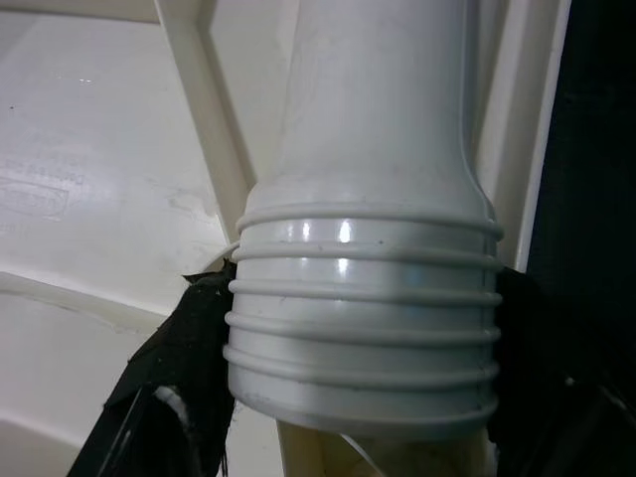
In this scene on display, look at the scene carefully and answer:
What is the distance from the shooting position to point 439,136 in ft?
0.243

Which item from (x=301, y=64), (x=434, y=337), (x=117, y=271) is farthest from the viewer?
(x=117, y=271)

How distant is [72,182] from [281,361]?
16.3cm

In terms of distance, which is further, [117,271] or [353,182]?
[117,271]

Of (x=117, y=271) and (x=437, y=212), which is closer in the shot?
(x=437, y=212)

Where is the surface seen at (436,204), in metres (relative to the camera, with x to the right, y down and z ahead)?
(0.019, -0.005, 0.066)

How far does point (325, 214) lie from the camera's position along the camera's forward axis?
64 mm

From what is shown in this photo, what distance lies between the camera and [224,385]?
0.242 feet

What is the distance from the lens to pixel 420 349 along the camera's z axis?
0.204 feet

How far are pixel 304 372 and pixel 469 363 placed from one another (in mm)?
27

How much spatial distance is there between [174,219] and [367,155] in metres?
0.118

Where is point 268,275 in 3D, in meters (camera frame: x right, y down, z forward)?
(-0.009, 0.007, 0.068)

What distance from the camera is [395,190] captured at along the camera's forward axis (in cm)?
6.6

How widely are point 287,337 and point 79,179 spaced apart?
0.160 meters

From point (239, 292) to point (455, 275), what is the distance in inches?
1.44

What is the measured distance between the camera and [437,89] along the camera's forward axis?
77mm

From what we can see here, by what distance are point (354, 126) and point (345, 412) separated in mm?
48

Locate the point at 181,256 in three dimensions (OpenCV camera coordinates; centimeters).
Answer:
(-5.7, 0.8, 16.4)

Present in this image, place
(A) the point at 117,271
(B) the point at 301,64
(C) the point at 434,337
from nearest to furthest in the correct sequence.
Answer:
1. (C) the point at 434,337
2. (B) the point at 301,64
3. (A) the point at 117,271

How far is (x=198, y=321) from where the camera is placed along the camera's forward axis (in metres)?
0.073

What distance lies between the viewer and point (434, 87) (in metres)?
0.077

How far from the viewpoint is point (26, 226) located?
0.608ft

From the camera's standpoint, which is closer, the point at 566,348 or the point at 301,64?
the point at 566,348
